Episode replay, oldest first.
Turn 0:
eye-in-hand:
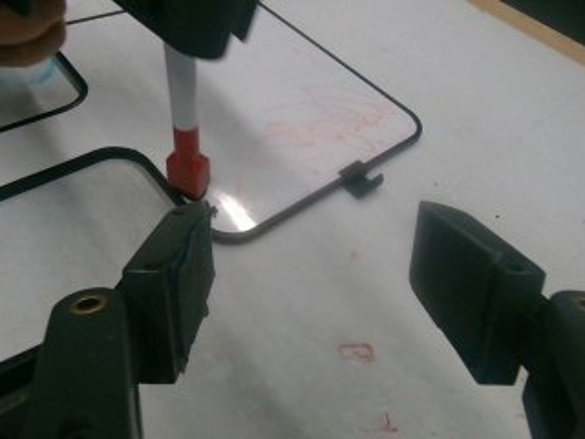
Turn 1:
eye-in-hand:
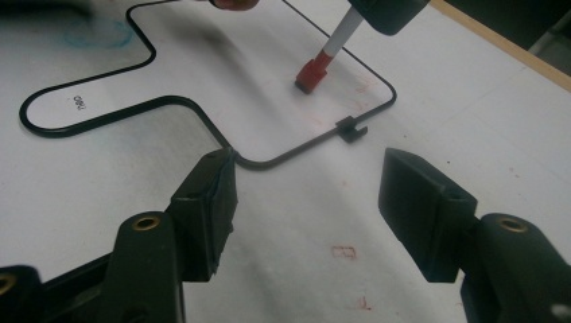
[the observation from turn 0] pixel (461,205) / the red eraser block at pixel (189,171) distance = 5.8 inches
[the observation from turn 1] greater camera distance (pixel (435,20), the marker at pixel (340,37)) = Pixel (435,20)
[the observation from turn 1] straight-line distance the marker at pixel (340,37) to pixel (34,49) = 8.6 inches
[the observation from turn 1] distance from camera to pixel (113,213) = 6.0 inches
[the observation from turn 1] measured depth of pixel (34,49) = 8.3 inches
